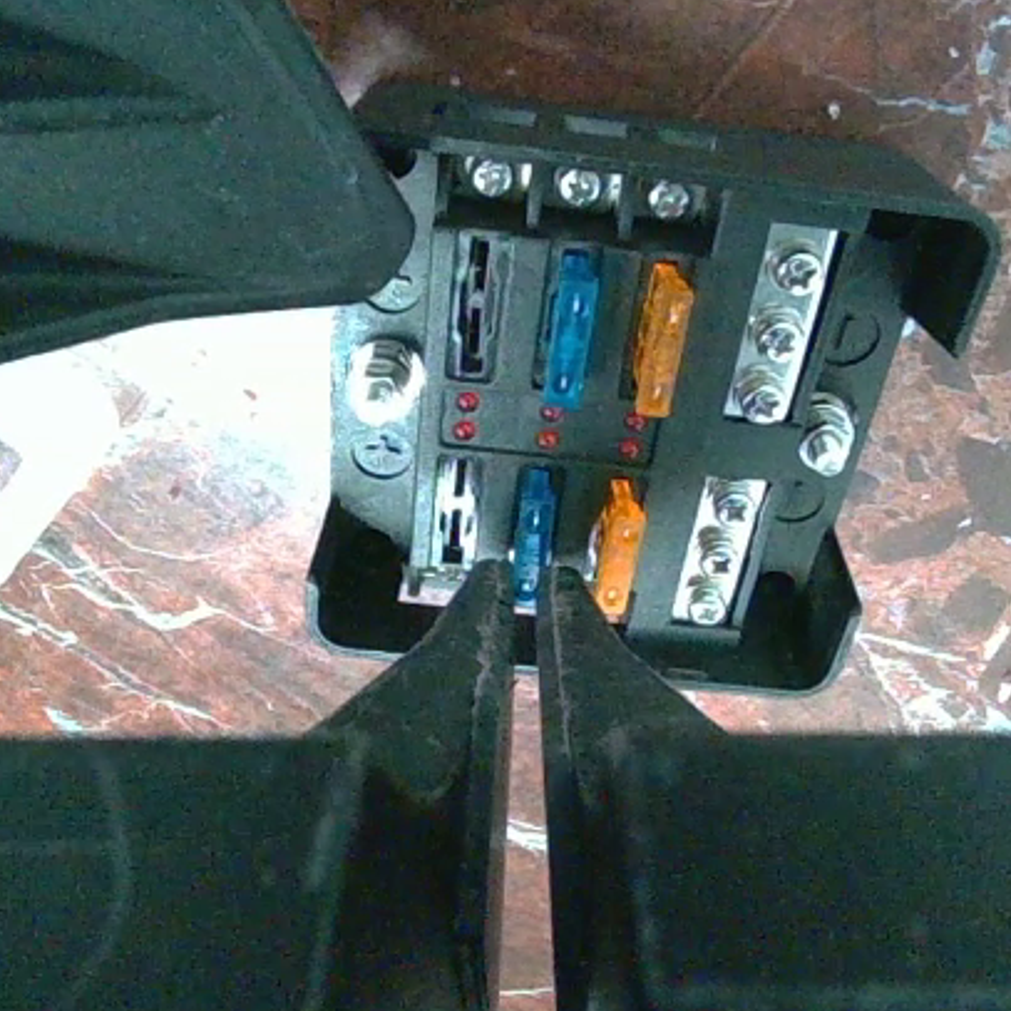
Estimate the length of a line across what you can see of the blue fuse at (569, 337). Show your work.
True size ~ 2.1 cm
Endpoints: (560, 405), (582, 252)
Size in the image = sqrt((582 - 560)**2 + (405 - 252)**2) = 155 px
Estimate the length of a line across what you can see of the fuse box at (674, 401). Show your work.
True size ~ 7.9 cm
Endpoints: (337, 363), (868, 423)
Size in the image = sqrt((868 - 337)**2 + (423 - 363)**2) = 534 px
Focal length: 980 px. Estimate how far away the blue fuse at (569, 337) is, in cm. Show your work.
Depth = focal length * true size / size in the image = 980 * 2.1 / 155 = 13.3 cm
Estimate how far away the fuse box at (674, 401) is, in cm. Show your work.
Depth = focal length * true size / size in the image = 980 * 7.9 / 534 = 14.5 cm
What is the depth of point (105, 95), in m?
0.080
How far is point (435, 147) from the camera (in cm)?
11.6
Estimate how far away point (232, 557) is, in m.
0.188
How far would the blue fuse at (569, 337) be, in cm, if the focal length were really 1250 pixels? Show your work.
Depth = focal length * true size / size in the image = 1250 * 2.1 / 155 = 16.9 cm
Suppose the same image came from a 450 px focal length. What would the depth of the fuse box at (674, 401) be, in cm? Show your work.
Depth = focal length * true size / size in the image = 450 * 7.9 / 534 = 6.7 cm
